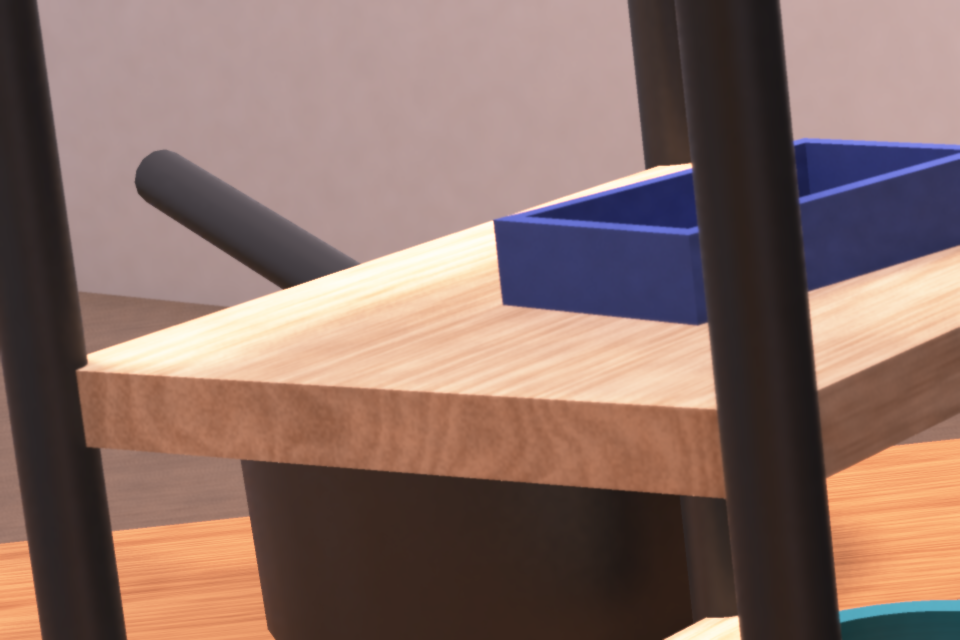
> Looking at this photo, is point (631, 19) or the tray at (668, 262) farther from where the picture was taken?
point (631, 19)
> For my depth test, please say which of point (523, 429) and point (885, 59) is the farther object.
point (885, 59)
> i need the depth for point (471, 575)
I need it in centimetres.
97.4
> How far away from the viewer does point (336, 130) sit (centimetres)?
464.1
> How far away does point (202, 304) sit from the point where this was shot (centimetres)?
495.6
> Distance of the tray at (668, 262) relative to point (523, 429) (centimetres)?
6.8
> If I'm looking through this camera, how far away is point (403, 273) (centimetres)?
80.3
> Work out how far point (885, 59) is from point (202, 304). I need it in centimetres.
143.1
